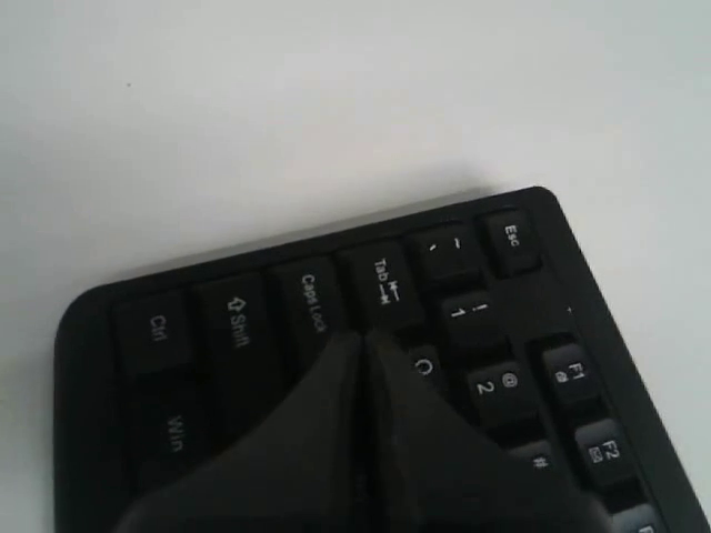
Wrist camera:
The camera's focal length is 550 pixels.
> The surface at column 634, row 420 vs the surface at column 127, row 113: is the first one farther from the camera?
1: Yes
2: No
2
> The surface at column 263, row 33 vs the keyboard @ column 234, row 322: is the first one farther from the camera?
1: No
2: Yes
2
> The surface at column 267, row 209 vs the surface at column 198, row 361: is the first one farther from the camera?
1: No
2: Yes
2
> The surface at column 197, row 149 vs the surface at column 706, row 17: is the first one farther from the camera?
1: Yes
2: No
2
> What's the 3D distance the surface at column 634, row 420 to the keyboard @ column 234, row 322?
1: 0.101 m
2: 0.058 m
1
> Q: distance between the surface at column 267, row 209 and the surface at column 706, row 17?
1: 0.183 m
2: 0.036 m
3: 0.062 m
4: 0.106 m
1
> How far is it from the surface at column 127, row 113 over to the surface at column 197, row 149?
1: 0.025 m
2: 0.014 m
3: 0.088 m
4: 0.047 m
1
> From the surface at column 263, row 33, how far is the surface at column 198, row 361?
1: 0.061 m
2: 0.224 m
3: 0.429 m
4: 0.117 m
4
